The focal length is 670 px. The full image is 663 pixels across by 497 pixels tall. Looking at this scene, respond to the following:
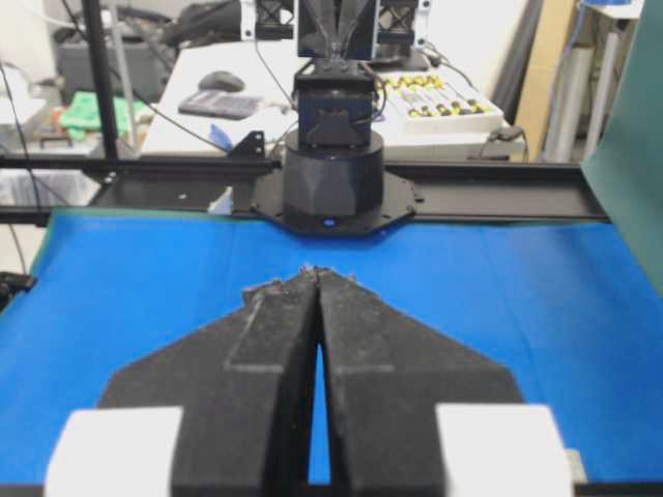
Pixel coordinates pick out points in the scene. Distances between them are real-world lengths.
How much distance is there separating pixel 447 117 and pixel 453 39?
1764mm

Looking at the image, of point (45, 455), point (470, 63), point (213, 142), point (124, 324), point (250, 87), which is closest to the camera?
point (45, 455)

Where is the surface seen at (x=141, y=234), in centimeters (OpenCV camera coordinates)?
(-21.7, -2.8, 78.6)

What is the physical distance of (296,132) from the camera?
32.77 inches

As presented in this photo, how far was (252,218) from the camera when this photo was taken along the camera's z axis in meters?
0.83

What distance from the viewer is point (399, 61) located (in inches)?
59.49

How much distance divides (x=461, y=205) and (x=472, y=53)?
2.18 meters

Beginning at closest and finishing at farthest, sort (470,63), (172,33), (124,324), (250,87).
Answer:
(124,324)
(250,87)
(172,33)
(470,63)

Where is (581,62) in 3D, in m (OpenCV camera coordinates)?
(1.065, -0.819, 2.815)

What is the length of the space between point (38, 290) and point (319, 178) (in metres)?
0.33

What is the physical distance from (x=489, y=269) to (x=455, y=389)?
68.4 cm

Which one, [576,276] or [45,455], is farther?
[576,276]

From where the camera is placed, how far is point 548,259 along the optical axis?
76.0cm

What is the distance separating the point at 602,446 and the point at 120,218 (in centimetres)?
58.5

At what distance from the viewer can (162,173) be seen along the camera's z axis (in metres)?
0.94

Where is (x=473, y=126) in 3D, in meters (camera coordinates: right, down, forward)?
(0.266, -0.238, 1.222)

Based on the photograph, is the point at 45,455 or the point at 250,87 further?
the point at 250,87

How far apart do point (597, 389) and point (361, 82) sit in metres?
0.40

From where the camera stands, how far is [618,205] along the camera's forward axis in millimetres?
819

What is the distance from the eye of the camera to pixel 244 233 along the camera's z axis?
0.80 meters

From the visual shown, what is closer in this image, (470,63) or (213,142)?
(213,142)

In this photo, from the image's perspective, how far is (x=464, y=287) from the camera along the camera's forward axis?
0.71 m

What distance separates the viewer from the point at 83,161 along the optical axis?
37.41 inches
